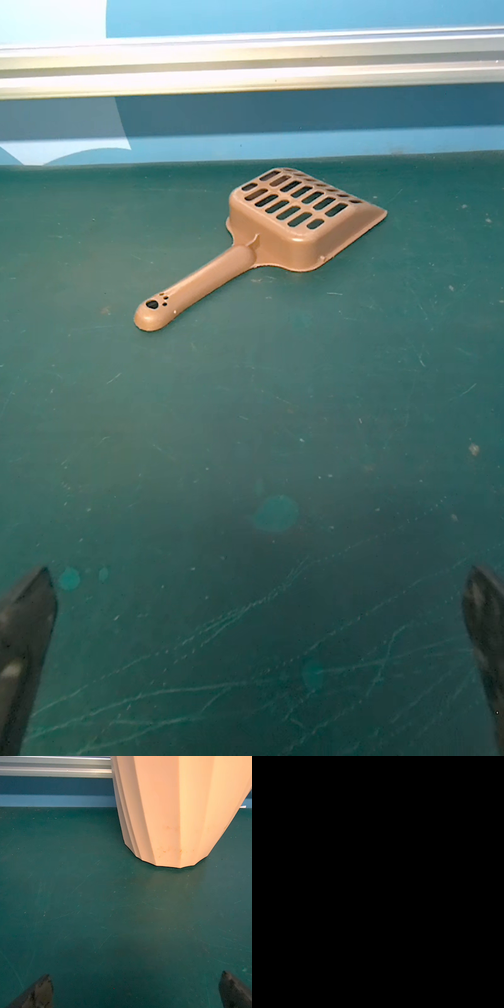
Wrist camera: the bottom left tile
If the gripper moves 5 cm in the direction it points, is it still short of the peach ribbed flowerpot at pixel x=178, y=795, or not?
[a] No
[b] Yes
b
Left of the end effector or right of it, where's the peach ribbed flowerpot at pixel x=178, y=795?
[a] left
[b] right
b
